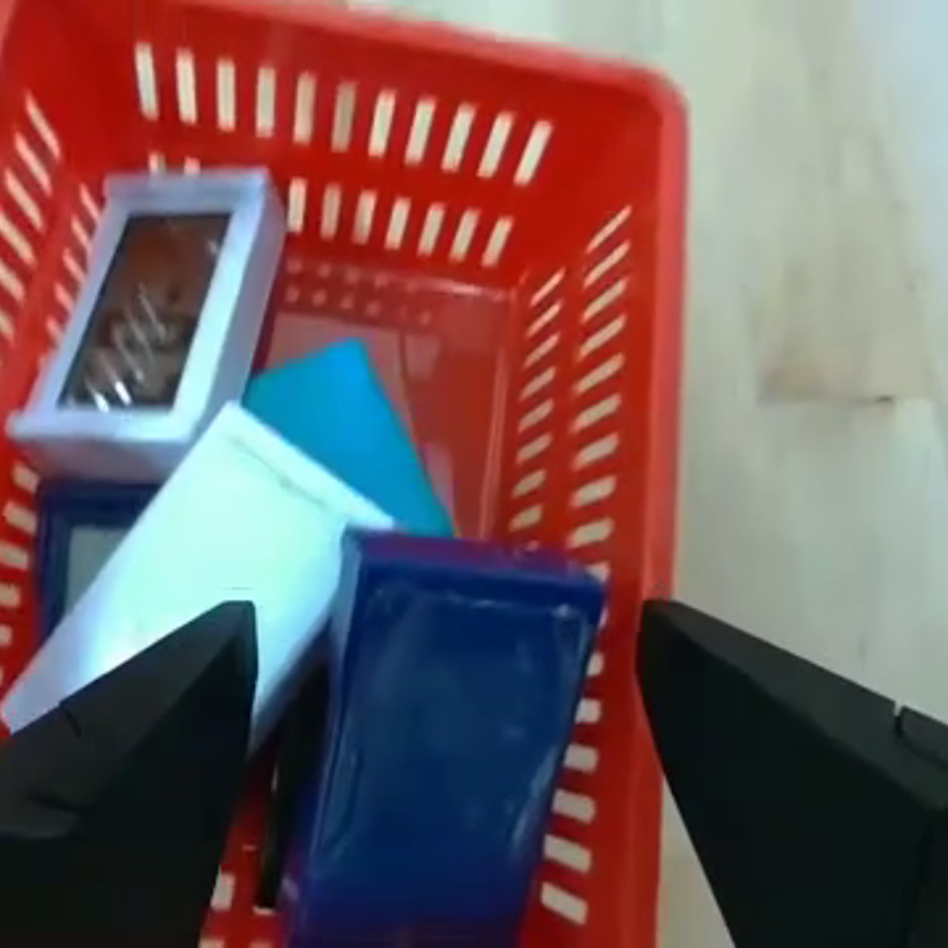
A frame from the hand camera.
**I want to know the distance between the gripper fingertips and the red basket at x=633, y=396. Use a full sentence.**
The gap between the jaw tips and the red basket at x=633, y=396 is about 4.9 cm.

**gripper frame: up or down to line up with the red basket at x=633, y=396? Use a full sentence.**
In gripper coordinates, the vertical direction toward the red basket at x=633, y=396 is up.

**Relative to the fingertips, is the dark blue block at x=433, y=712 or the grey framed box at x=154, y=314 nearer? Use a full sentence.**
Comparing distances from the fingertips to the dark blue block at x=433, y=712 and to the grey framed box at x=154, y=314, the shorter one belongs to the dark blue block.

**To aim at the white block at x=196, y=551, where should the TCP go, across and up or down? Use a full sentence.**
Lining up the fingers on the white block at x=196, y=551 means moving them 3.7 cm left and 0.2 cm up.

